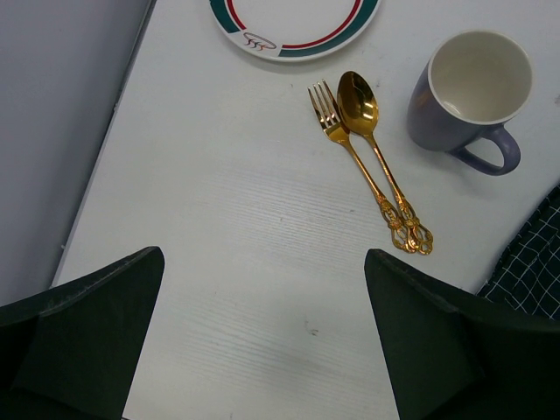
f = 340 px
Operator: Sorting the image centre and the cloth seen at 523,282 by x descending, which comes first, the centre or the object?
Robot: the object
Operator: If a printed copy of the photo were rotated by 180 degrees once, where would the cloth seen at 523,282 be, right or left?
Robot: left
Operator: If this image is rotated 90 degrees counterclockwise, would the mug end up above or below the gripper?
Robot: above
